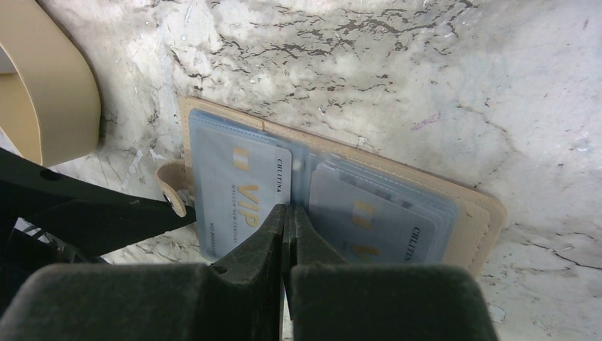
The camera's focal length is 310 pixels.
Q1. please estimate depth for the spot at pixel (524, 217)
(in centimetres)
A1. 9.8 cm

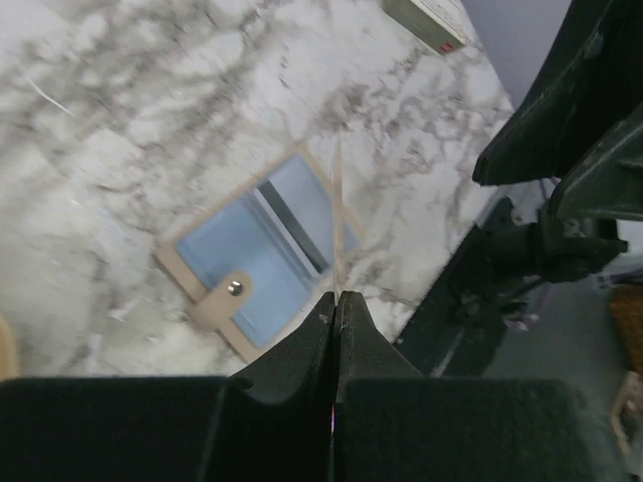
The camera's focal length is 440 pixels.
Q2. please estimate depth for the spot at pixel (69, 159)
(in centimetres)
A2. 27.3 cm

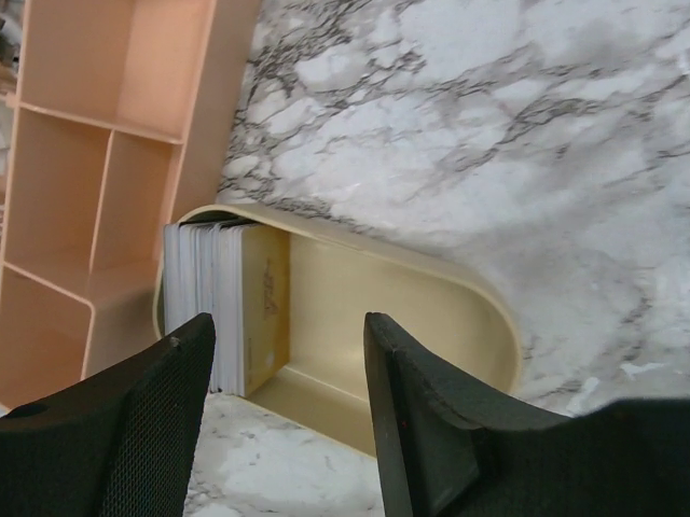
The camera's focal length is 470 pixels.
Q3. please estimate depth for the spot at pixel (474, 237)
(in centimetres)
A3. 24.4 cm

